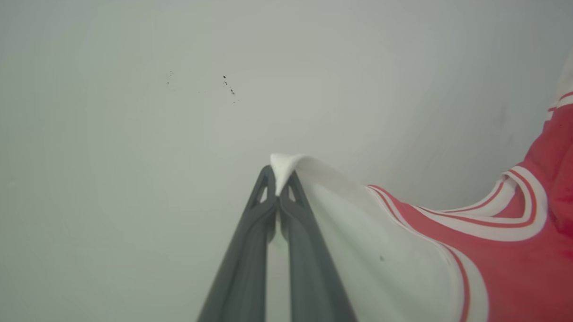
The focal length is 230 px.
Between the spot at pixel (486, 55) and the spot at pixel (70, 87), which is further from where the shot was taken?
The spot at pixel (486, 55).
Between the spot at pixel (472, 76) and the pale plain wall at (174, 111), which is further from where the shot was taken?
The spot at pixel (472, 76).
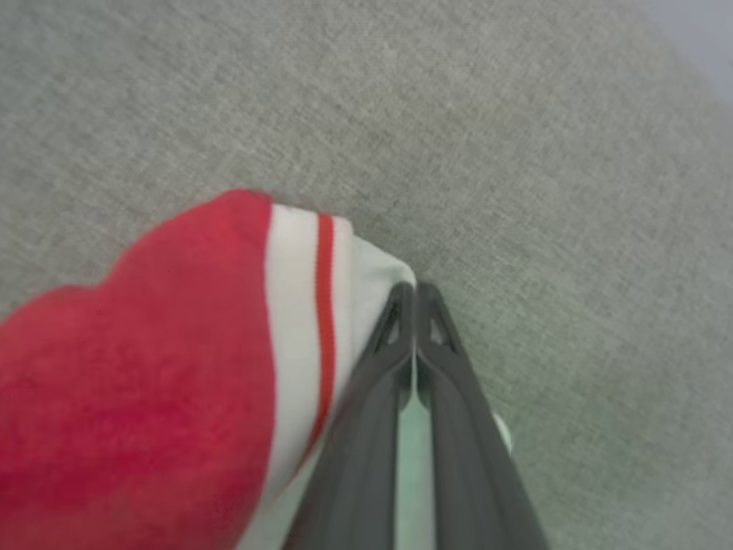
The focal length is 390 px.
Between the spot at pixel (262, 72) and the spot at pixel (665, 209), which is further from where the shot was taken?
The spot at pixel (665, 209).
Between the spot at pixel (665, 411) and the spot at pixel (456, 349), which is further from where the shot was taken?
The spot at pixel (665, 411).
